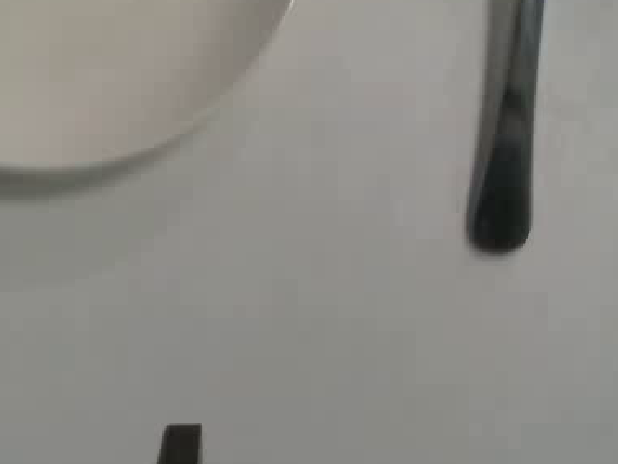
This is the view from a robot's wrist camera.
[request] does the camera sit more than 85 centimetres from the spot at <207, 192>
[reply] no
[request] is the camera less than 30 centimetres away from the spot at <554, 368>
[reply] no
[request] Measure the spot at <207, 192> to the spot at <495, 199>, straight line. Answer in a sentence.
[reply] The segment joining the spot at <207, 192> and the spot at <495, 199> has a length of 10 centimetres.
